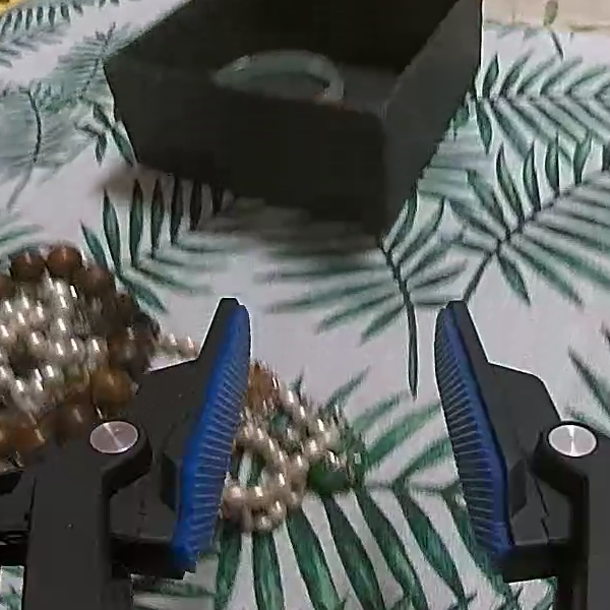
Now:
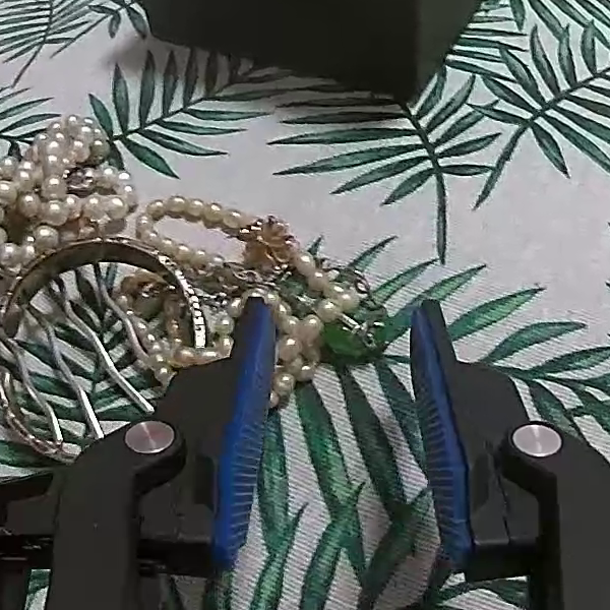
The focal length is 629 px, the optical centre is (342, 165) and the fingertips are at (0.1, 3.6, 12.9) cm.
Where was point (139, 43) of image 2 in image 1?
[126, 170]
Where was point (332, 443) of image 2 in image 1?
[320, 562]
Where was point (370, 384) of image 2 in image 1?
[352, 509]
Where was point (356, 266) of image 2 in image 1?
[335, 403]
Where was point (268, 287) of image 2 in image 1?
[258, 423]
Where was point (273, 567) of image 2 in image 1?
out of view
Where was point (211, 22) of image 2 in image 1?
[194, 158]
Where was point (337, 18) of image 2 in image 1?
[311, 162]
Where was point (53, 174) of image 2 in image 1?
[56, 315]
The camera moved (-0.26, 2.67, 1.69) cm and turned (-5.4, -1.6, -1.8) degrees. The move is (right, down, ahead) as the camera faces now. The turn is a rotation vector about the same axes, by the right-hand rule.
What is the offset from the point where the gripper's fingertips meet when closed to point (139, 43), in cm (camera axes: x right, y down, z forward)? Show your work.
In image 1: (126, 170)
Lens distortion: too large to triangulate
Depth by eye ≈ 26.8 cm
Right of the camera ≈ -9.1 cm
Down from the camera ≈ -5.5 cm
From the fingertips = (right, down, depth) - fingertips = (-9.1, -5.5, 26.8) - (0.1, 3.6, 12.9) = (-9.2, -9.1, 13.9) cm
If I closed now, would that point be between the fingertips? no
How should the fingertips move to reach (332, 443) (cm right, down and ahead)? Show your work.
In image 1: (320, 562)
Lens distortion: too large to triangulate
Depth by eye ≈ 13.6 cm
Right of the camera ≈ -0.2 cm
Down from the camera ≈ 6.5 cm
From the fingertips = (right, down, depth) - fingertips = (-0.2, 6.5, 13.6) - (0.1, 3.6, 12.9) = (-0.3, 2.9, 0.7) cm
If I closed now, would that point be between the fingertips? no
